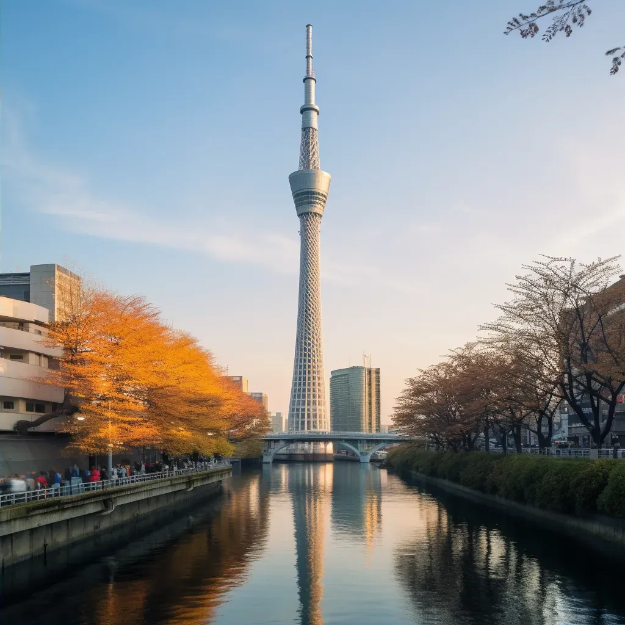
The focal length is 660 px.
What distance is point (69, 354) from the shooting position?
52.2 meters

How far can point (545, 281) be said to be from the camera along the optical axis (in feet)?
166

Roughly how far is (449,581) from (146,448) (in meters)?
55.1

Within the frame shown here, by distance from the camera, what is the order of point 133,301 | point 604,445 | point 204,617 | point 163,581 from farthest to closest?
point 604,445
point 133,301
point 163,581
point 204,617

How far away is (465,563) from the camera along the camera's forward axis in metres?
34.9

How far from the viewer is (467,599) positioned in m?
26.9

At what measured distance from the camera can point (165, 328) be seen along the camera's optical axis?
6125 cm

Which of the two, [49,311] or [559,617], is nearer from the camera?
[559,617]

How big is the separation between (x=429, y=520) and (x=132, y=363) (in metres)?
26.8

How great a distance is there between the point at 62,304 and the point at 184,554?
3268 centimetres

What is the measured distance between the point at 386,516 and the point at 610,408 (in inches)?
808

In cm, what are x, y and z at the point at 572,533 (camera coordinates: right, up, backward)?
(1661, -1411, -4216)

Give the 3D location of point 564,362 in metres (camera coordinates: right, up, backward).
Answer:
(18.75, -3.70, -49.09)

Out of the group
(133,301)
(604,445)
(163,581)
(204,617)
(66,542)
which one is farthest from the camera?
(604,445)

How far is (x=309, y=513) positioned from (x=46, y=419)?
2387 centimetres

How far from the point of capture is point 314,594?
92.3 feet

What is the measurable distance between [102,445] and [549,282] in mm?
35852

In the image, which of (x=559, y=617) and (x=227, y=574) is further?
(x=227, y=574)

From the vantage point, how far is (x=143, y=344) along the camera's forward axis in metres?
54.1

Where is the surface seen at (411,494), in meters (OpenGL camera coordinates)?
(11.59, -21.30, -77.06)

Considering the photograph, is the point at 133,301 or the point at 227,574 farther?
the point at 133,301

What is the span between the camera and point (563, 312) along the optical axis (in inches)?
1975

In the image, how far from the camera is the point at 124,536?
144 feet
